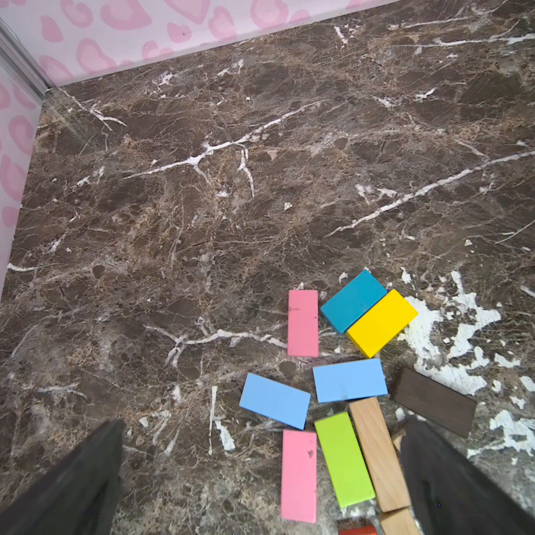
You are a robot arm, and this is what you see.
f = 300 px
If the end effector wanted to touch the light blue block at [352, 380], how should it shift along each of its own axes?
right: 8.0 cm, down: 11.5 cm, forward: 13.1 cm
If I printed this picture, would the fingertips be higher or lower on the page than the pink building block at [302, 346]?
lower
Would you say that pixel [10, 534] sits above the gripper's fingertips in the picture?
no
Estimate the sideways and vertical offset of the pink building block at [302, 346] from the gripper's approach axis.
right: 3.8 cm, down: 10.2 cm
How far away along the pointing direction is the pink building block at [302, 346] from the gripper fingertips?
15.7 cm
